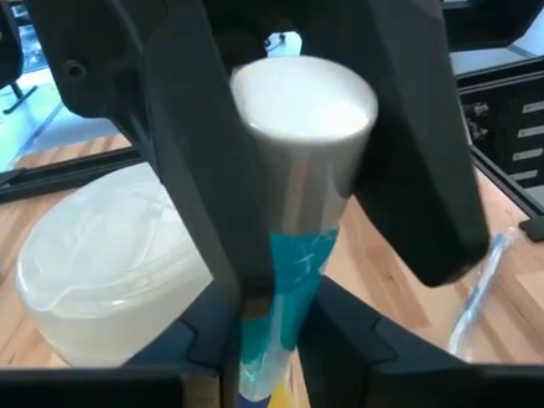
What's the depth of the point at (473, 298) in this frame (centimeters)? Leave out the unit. 35.4
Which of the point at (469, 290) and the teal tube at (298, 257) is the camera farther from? point at (469, 290)
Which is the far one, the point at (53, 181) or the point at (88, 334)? point at (53, 181)
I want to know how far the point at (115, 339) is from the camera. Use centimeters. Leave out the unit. 13.6
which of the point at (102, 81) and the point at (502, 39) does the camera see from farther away point at (502, 39)
